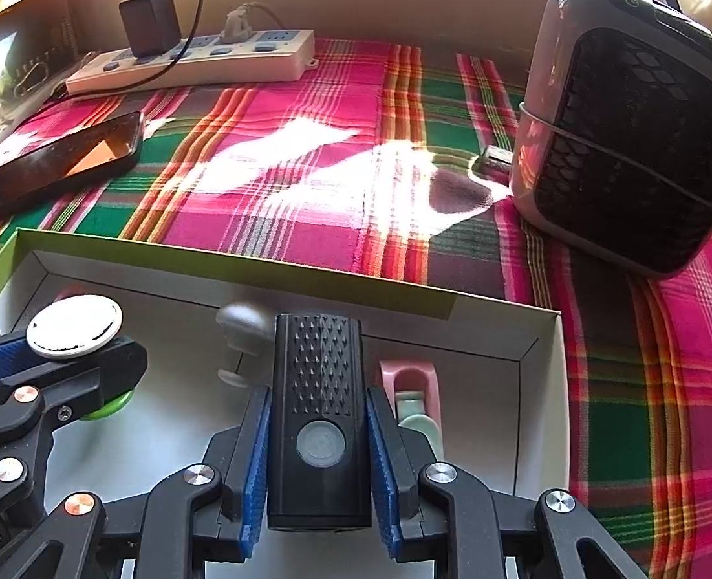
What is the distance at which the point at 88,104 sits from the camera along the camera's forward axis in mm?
295

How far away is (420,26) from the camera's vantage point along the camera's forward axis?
361 mm

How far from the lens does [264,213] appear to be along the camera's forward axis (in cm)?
19.1

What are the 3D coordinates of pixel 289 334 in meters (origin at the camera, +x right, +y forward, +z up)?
(-0.020, 0.119, -0.014)

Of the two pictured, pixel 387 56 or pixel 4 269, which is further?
pixel 387 56

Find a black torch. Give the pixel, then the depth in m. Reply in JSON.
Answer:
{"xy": [319, 415], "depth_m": 0.103}

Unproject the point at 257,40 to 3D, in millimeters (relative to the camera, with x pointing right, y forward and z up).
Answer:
(-80, 293, 220)

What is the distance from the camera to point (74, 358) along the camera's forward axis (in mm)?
93

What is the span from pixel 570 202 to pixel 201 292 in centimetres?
16.6

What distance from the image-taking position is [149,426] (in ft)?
0.413

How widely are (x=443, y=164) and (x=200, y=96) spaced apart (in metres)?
0.200

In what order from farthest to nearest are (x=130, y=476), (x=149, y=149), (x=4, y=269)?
(x=149, y=149)
(x=4, y=269)
(x=130, y=476)

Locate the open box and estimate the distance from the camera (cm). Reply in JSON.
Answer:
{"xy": [544, 343], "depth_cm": 12.6}

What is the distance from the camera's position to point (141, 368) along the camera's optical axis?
115 millimetres

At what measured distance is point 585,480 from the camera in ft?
0.395

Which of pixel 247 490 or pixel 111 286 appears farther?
pixel 111 286

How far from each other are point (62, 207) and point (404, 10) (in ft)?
1.237

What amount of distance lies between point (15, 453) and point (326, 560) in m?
0.095

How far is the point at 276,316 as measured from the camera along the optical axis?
13.4cm
